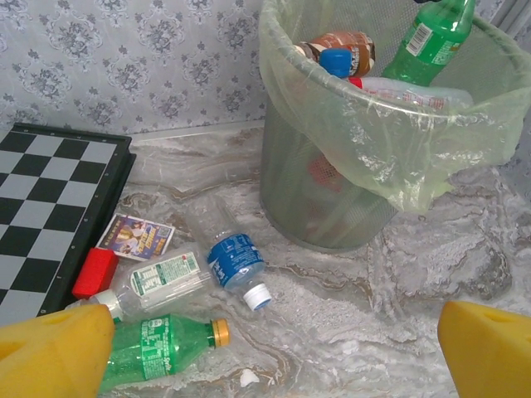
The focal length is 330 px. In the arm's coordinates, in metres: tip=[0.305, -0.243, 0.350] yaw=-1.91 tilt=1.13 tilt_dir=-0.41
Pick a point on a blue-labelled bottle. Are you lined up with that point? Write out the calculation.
Blue-labelled bottle: pixel (235, 260)
Going straight down, the gripper lands: below the picture
Offset right in the picture: about -0.006 m
Offset up in the picture: about 0.159 m
Picture right, in the arm's axes = (cos(yaw), sin(yaw)) = (cos(-1.91), sin(-1.91)) = (-0.333, -0.943)
Picture up, in the arm's axes = (-sin(yaw), cos(yaw)) = (0.943, -0.333)
Move = offset right * picture right + offset up * picture up = -0.006 * (-0.333, -0.943) + 0.159 * (0.943, -0.333) = (0.152, -0.047) m
New position = tip + move = (0.305, -0.243) + (0.152, -0.047) = (0.457, -0.290) m
Length of the move = sqrt(0.152^2 + (-0.047)^2) = 0.159 m
Lined up (within 0.02 m)? 0.159 >= 0.02, so no
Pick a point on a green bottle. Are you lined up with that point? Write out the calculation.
Green bottle: pixel (441, 28)
Going straight down, the gripper lands: below the picture
Offset right in the picture: about 0.176 m
Offset up in the picture: about 0.311 m
Picture right, in the arm's axes = (cos(yaw), sin(yaw)) = (cos(-1.91), sin(-1.91)) = (-0.333, -0.943)
Picture up, in the arm's axes = (-sin(yaw), cos(yaw)) = (0.943, -0.333)
Move = offset right * picture right + offset up * picture up = 0.176 * (-0.333, -0.943) + 0.311 * (0.943, -0.333) = (0.235, -0.270) m
New position = tip + move = (0.305, -0.243) + (0.235, -0.270) = (0.540, -0.513) m
Length of the move = sqrt(0.235^2 + (-0.270)^2) = 0.358 m
Lined up (within 0.02 m)? 0.358 >= 0.02, so no
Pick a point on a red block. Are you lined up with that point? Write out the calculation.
Red block: pixel (100, 264)
Going straight down, the gripper lands: below the picture
Offset right in the picture: about -0.171 m
Offset up in the picture: about 0.157 m
Picture right, in the arm's axes = (cos(yaw), sin(yaw)) = (cos(-1.91), sin(-1.91)) = (-0.333, -0.943)
Picture up, in the arm's axes = (-sin(yaw), cos(yaw)) = (0.943, -0.333)
Move = offset right * picture right + offset up * picture up = -0.171 * (-0.333, -0.943) + 0.157 * (0.943, -0.333) = (0.205, 0.109) m
New position = tip + move = (0.305, -0.243) + (0.205, 0.109) = (0.510, -0.134) m
Length of the move = sqrt(0.205^2 + 0.109^2) = 0.232 m
Lined up (within 0.02 m)? 0.232 >= 0.02, so no
